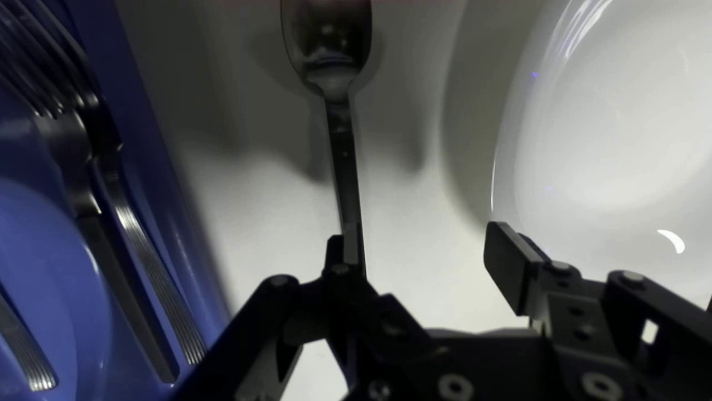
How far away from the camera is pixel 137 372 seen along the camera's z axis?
0.212 metres

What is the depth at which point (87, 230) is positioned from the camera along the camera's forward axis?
17.9 cm

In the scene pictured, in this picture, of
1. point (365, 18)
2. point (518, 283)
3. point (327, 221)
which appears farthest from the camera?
point (327, 221)

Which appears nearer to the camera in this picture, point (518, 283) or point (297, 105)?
point (518, 283)

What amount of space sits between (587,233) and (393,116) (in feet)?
0.482

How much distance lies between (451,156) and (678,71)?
13.3 centimetres

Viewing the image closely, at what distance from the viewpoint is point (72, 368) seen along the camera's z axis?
21.6cm

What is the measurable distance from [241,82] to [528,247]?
5.64 inches

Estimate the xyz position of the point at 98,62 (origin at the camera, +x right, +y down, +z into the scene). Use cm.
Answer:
(-8.6, -4.7, 12.7)

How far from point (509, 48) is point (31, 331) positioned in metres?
0.292

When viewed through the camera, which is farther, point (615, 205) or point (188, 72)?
point (615, 205)

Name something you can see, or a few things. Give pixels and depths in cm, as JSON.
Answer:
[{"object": "spoon holder", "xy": [167, 222], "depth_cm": 18.7}, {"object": "cutlery", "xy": [67, 133], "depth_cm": 16.5}, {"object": "plate", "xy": [607, 167], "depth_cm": 23.0}]

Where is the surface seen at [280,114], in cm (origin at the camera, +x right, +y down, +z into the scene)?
(-3.7, -4.3, 18.8)

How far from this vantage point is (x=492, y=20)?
18.8cm

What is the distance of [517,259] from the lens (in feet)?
0.450

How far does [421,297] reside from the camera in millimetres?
246

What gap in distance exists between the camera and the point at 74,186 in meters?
0.173

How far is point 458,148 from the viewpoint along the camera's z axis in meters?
0.211
